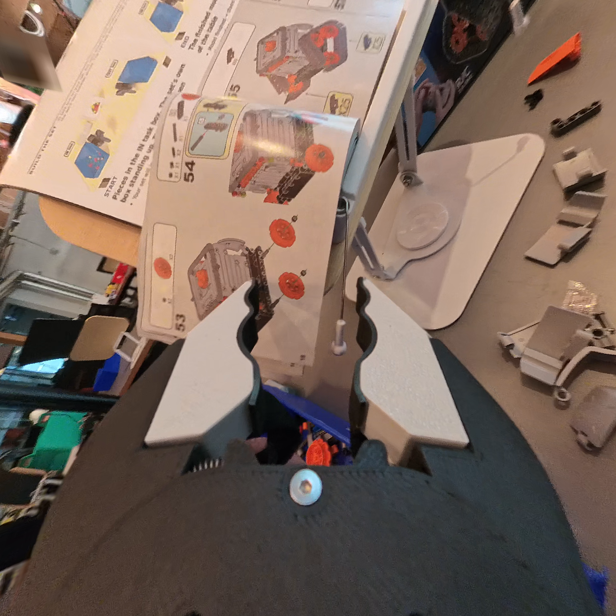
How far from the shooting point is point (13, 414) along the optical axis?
5.00 meters

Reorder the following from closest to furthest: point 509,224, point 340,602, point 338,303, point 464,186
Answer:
point 340,602 < point 509,224 < point 464,186 < point 338,303

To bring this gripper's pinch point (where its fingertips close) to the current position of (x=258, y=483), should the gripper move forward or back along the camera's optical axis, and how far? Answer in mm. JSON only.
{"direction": "back", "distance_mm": 102}

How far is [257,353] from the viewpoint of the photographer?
0.17 meters

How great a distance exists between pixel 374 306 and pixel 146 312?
158 mm

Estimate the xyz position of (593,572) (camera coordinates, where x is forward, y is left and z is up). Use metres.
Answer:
(0.124, -0.137, -0.127)

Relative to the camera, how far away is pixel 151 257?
17.2cm

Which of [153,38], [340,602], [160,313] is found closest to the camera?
[340,602]

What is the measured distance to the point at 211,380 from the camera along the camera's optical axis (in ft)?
0.25

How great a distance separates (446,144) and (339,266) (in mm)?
299

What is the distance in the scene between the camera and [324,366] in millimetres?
360

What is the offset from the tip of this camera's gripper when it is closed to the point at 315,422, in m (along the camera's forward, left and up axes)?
(0.059, -0.006, -0.109)

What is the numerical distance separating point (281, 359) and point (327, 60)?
0.688 feet

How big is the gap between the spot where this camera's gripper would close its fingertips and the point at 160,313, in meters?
0.11

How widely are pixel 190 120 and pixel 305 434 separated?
342 millimetres

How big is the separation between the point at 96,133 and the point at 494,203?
1.177 feet

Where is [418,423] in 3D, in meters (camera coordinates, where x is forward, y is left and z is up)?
(0.064, -0.028, -0.029)

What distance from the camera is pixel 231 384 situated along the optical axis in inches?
2.93

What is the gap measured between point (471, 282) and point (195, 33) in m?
0.32

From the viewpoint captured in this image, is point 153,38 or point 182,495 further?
point 153,38

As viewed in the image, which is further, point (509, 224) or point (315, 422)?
point (509, 224)

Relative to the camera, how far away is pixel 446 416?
0.216ft

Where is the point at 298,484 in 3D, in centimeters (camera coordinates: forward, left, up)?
(5.1, 0.2, -3.5)

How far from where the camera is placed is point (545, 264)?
22.1 cm

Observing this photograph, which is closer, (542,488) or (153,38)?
(542,488)

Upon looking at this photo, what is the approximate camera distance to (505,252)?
0.25 meters

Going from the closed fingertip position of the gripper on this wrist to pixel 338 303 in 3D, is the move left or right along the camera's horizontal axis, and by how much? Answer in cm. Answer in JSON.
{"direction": "right", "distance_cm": 4.6}
